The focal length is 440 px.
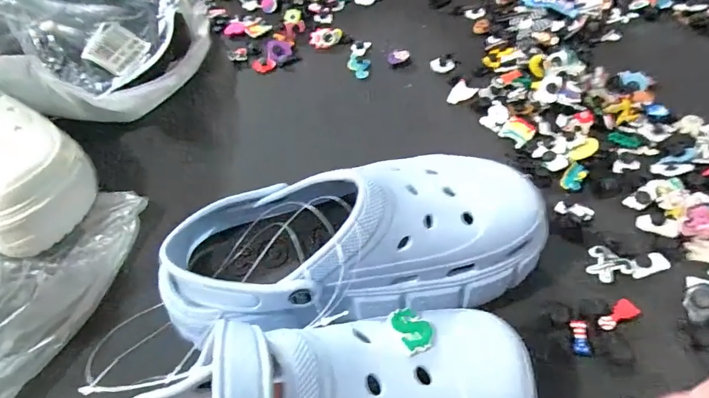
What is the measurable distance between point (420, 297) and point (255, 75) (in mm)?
352

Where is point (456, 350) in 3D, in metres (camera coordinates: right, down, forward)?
(0.052, 0.078, 0.227)

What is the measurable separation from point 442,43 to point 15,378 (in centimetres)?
52.8

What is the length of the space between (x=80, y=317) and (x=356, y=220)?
244mm

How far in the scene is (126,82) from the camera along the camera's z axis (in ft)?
1.27

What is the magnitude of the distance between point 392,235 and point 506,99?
10.51 inches

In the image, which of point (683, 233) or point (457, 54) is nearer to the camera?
point (683, 233)

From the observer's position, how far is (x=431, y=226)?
0.867 feet

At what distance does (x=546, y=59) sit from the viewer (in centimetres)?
47.8

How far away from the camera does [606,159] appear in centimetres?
40.4

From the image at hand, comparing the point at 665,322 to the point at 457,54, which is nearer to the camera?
the point at 665,322

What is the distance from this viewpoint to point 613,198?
383 mm

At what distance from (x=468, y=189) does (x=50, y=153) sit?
325mm

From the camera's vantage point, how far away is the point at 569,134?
1.392 feet

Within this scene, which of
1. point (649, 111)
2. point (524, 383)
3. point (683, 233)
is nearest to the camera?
point (524, 383)

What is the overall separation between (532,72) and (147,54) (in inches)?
15.66

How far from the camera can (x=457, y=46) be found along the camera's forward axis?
531mm

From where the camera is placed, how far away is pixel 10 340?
30.2 cm

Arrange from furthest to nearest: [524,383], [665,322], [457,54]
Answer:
[457,54] → [665,322] → [524,383]

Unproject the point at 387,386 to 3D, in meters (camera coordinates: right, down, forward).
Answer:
(0.016, 0.091, 0.212)

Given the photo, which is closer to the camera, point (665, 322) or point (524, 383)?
point (524, 383)

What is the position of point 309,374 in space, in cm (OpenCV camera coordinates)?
(-2.0, 7.7, 19.0)

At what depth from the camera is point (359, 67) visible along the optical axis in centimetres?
51.6
